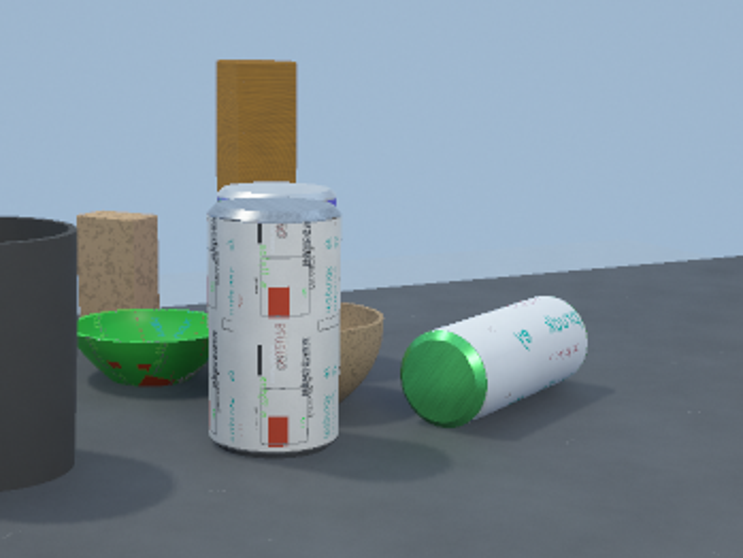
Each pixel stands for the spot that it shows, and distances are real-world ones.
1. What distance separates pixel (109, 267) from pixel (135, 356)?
16.6 cm
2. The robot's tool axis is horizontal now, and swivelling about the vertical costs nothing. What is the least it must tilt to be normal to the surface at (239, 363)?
0 deg
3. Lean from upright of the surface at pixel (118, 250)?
0 deg
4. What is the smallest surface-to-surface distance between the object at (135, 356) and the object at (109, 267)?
6.0 cm
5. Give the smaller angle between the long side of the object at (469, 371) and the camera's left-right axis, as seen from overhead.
57 deg
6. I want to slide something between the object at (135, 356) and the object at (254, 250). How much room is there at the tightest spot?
7.3 cm
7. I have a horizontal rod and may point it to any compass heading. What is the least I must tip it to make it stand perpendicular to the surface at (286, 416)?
0 deg
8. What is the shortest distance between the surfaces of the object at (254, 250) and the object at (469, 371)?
4.5 cm
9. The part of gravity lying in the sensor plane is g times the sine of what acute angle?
80 deg
